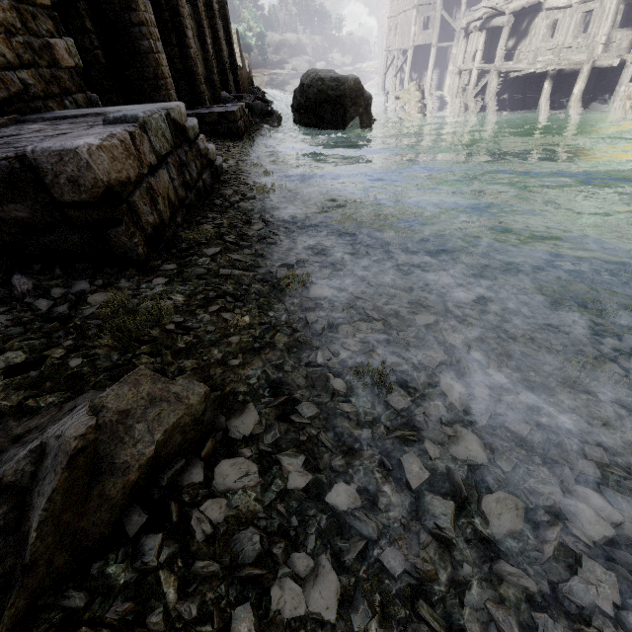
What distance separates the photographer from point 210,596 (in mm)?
1286

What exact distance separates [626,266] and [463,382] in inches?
161

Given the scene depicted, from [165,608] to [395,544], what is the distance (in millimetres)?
997

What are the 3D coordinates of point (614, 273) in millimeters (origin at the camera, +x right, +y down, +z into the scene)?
(4335, -623, 4586)

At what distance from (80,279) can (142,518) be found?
260cm

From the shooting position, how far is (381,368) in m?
2.55

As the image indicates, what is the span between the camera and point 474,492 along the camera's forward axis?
1.78 m

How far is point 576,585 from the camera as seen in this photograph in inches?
56.3

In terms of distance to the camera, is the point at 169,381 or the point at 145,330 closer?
the point at 169,381

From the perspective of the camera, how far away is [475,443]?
200 cm

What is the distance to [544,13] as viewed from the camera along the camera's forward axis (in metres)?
18.9

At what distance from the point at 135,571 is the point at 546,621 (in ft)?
5.66

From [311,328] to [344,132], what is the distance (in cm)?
1936

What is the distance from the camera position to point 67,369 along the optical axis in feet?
7.11

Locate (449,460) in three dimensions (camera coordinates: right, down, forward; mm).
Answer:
(818, 884, 1932)

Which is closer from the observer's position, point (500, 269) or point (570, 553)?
point (570, 553)

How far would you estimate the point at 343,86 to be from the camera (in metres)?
20.6

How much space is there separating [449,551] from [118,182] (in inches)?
152

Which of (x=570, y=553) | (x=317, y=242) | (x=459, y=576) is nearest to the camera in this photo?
(x=459, y=576)

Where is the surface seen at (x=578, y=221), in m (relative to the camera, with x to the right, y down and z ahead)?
(5.26, -1.89, 6.34)

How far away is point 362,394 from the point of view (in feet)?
7.54

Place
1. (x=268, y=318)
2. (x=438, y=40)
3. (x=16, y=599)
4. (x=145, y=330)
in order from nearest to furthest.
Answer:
(x=16, y=599), (x=145, y=330), (x=268, y=318), (x=438, y=40)

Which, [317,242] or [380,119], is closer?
[317,242]
